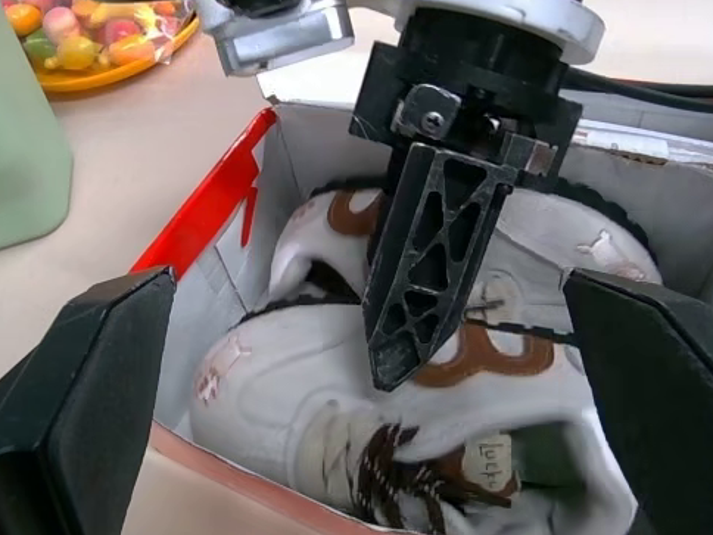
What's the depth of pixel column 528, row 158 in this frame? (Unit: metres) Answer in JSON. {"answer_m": 0.145}
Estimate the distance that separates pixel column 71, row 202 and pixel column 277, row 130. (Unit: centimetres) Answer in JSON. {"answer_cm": 18.9}
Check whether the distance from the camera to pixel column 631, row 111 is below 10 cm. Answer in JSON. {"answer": false}
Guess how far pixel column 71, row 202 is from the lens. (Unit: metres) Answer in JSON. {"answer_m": 0.357}
